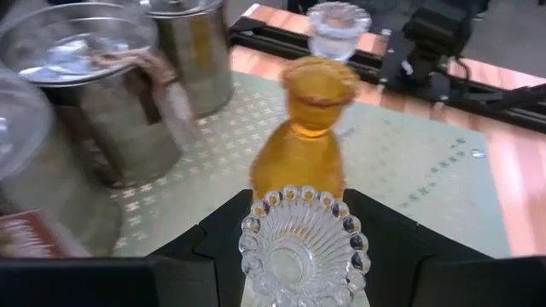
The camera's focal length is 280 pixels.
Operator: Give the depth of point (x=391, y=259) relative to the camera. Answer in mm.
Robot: 71
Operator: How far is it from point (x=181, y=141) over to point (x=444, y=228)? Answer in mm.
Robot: 190
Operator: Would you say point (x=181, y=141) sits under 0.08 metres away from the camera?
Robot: no
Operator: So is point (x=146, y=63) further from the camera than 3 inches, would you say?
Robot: yes
